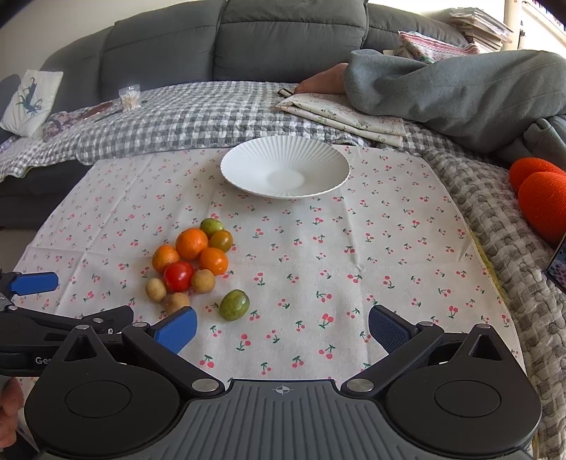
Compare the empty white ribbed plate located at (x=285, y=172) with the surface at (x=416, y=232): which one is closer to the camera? The surface at (x=416, y=232).
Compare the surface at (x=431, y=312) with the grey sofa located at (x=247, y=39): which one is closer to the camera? The surface at (x=431, y=312).
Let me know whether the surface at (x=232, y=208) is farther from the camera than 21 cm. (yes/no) Yes.
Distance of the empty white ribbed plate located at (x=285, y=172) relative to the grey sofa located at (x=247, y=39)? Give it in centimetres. ~76.4 cm.
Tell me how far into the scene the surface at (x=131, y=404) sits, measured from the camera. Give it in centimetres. ~4.4 cm.
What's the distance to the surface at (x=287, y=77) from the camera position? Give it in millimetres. ~861 mm.
